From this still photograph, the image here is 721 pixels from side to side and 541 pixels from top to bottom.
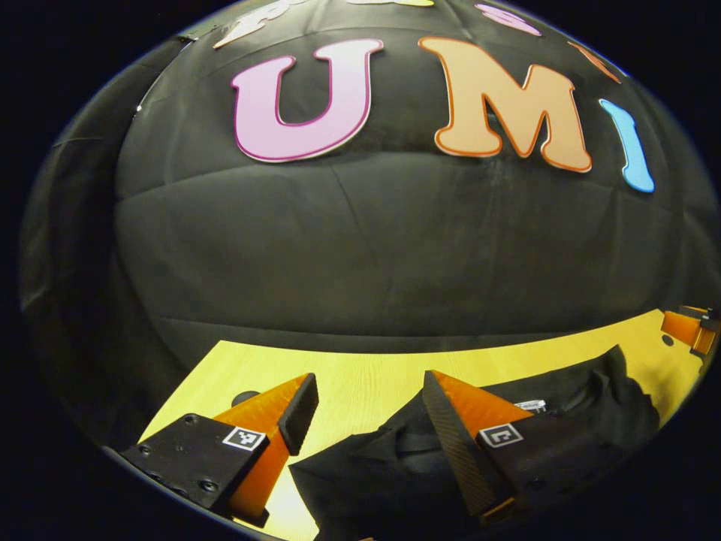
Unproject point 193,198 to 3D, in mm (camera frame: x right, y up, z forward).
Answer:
(-322, 156, 355)

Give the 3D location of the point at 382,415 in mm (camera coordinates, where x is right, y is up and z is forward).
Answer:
(24, -191, 229)

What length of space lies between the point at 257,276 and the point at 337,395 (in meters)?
0.256

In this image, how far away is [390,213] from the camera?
0.337 metres

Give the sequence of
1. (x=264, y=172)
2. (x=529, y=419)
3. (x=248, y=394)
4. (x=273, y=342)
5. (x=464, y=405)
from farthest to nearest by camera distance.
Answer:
(x=273, y=342) → (x=264, y=172) → (x=248, y=394) → (x=464, y=405) → (x=529, y=419)

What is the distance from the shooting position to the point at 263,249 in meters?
0.372

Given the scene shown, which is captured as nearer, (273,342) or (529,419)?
(529,419)

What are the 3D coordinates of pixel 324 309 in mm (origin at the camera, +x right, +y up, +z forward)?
(-63, -77, 399)

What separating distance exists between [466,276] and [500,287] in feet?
0.230

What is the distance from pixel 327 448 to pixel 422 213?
362mm

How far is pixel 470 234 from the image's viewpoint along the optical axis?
0.334m

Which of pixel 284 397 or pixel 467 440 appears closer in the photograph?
pixel 467 440

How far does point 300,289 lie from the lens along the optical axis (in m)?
0.389

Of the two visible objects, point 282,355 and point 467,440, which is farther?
point 282,355

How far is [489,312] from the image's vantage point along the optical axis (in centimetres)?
37.6

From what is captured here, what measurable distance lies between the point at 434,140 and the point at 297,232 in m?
0.264

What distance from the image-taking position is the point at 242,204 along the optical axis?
0.352m

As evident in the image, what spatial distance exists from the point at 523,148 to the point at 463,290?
296 millimetres

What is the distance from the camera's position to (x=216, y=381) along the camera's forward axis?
274mm

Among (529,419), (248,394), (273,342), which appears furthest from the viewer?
(273,342)

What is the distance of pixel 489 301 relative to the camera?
0.371 meters

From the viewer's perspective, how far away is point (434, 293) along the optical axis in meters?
0.377

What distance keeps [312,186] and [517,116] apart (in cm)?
36.6
